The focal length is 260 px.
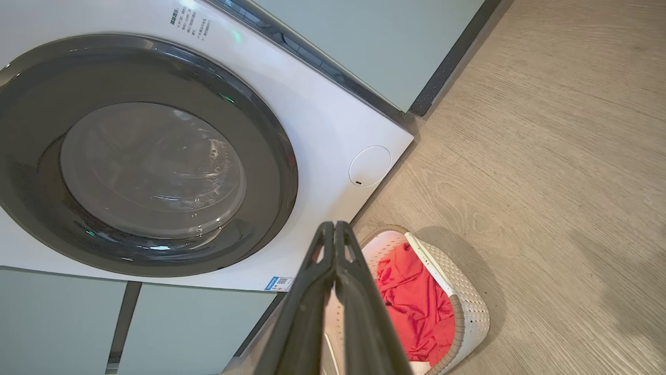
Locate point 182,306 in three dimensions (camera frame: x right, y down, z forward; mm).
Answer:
(-412, 337, 707)

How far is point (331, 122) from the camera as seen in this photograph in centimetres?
52.6

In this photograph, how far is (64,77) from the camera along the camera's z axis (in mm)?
329

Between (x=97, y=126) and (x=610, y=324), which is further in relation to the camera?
(x=97, y=126)

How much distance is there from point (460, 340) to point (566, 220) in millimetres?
239

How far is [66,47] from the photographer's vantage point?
1.046ft

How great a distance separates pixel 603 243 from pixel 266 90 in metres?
0.551

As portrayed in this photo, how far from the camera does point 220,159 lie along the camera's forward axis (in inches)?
20.04

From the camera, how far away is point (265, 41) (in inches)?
16.33

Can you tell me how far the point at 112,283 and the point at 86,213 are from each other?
0.683ft

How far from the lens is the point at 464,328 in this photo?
12.73 inches

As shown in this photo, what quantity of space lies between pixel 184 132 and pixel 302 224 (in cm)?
33.8

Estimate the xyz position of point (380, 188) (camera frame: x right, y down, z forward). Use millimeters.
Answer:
(135, 9, 709)

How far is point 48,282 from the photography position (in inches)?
20.78

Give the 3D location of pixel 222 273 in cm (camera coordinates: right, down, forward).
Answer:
(-28.2, 23.1, 67.3)

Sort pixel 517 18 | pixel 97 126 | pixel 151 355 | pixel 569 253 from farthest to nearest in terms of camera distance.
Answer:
1. pixel 151 355
2. pixel 517 18
3. pixel 97 126
4. pixel 569 253

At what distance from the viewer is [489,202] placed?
467mm

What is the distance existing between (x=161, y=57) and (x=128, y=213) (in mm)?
342

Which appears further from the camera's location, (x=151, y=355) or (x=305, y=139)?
(x=151, y=355)

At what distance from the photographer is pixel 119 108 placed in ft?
1.299

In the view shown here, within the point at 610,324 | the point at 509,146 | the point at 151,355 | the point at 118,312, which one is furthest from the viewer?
the point at 151,355

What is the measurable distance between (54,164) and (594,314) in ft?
2.704

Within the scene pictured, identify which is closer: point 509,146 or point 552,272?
point 552,272
